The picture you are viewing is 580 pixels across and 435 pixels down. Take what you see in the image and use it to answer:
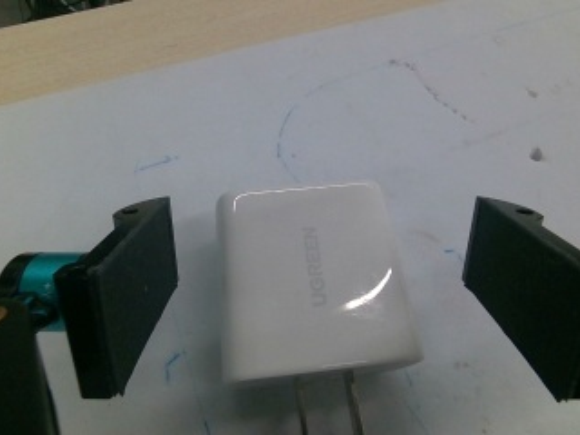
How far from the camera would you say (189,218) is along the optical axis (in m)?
0.133

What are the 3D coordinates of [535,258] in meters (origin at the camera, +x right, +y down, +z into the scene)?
(0.050, 0.008, 0.080)

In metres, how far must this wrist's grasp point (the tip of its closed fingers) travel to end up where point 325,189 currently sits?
0.016

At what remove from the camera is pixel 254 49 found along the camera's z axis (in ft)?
0.560

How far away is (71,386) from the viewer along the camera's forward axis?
0.342ft

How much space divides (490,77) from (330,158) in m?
0.085

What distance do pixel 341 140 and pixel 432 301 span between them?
0.067m

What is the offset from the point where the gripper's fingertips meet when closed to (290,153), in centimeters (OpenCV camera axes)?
(-0.8, -3.1, 3.3)

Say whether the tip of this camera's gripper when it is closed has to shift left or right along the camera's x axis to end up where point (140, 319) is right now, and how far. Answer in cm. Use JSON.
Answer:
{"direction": "left", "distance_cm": 4.0}

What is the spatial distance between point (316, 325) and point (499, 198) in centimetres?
8.9

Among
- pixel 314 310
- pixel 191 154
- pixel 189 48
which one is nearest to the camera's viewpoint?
pixel 314 310

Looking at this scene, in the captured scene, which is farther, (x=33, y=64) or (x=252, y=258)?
(x=33, y=64)

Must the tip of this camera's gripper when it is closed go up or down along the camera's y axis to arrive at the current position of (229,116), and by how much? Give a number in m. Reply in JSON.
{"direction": "up", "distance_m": 0.047}

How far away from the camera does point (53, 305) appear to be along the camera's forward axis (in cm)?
7.3

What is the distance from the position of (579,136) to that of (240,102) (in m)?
0.136

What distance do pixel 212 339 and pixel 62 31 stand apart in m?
0.154

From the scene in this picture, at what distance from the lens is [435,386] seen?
112 mm

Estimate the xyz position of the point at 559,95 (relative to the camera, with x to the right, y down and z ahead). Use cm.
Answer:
(11.4, -5.2, 16.7)

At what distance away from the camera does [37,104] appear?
0.152 metres

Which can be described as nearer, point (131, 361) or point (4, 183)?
point (131, 361)

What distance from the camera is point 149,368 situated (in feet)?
0.363

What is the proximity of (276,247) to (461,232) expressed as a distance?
0.227 ft

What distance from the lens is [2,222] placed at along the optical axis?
0.423ft

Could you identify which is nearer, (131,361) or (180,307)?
(131,361)

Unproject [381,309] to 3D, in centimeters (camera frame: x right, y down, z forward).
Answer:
(2.3, 2.3, 9.9)

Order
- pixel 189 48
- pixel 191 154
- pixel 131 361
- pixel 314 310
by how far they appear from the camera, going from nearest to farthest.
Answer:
pixel 131 361
pixel 314 310
pixel 191 154
pixel 189 48

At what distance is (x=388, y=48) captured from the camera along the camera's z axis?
0.175 m
